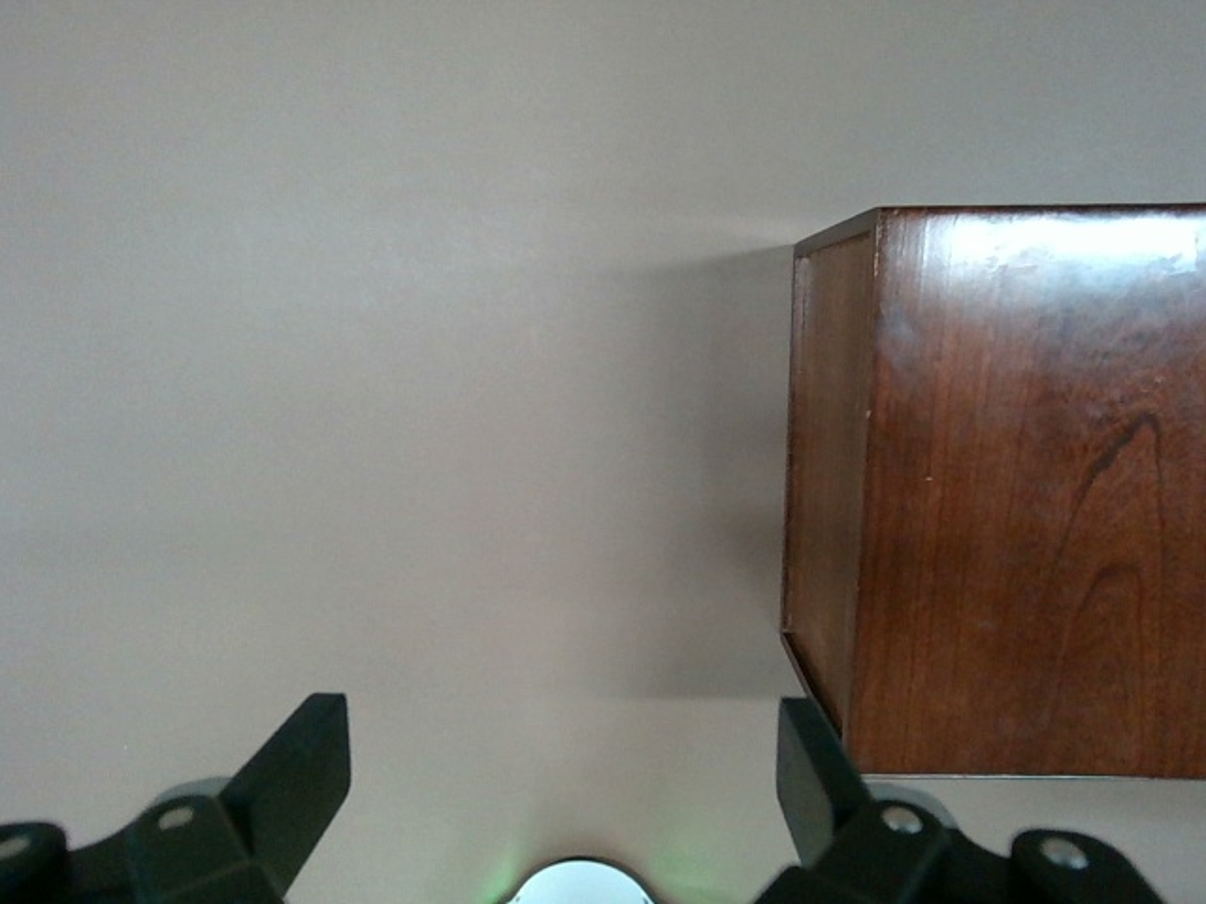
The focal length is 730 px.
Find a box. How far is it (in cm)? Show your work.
Pixel: (1018, 490)
Edges: (993, 208), (993, 773)
Apparent size = 773 - 208 = 565 px
Real size ~ 33.9 cm
Depth = focal length * real size / apparent size = 730 * 33.9 / 565 = 43.8 cm
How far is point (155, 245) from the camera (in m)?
0.618
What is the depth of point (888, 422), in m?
0.415
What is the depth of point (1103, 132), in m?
0.579
